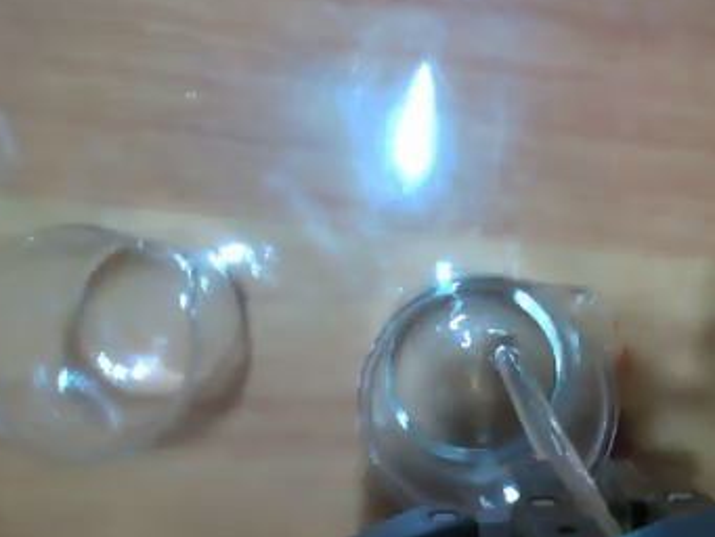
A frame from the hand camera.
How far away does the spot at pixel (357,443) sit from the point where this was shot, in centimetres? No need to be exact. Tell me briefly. The range from the camera to the spot at pixel (357,443) is 42 centimeters.
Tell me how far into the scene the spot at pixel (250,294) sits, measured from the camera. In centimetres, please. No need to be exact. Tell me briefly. The camera is separated from the spot at pixel (250,294) by 42 centimeters.
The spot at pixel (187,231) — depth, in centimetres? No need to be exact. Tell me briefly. The z-distance from the camera to the spot at pixel (187,231) is 42 centimeters.
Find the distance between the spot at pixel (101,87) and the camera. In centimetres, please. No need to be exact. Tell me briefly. From where the picture was taken, the spot at pixel (101,87) is about 42 centimeters away.
